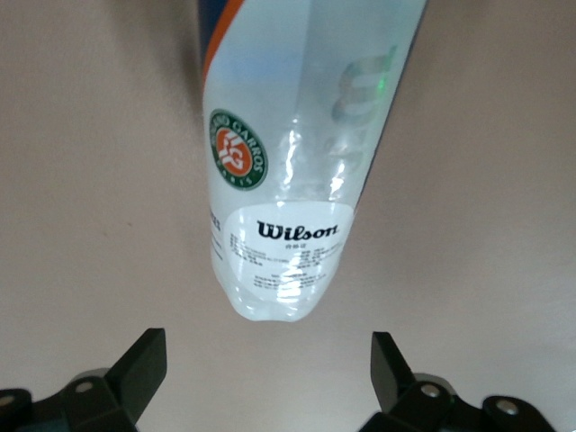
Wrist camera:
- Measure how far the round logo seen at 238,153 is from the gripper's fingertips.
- 9.6 cm
